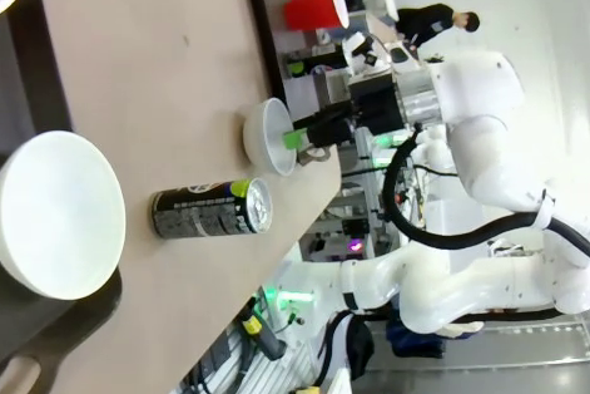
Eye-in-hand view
<question>Is the can seen at [233, 206] more than 11 centimetres in width? (Y/N)</question>
<answer>N.</answer>
<question>Looking at this picture, how long is the can seen at [233, 206]?</question>
<answer>12.0 centimetres.</answer>
<question>How far does the camera sit from the cup seen at [317, 10]?</question>
<answer>74.6 centimetres.</answer>
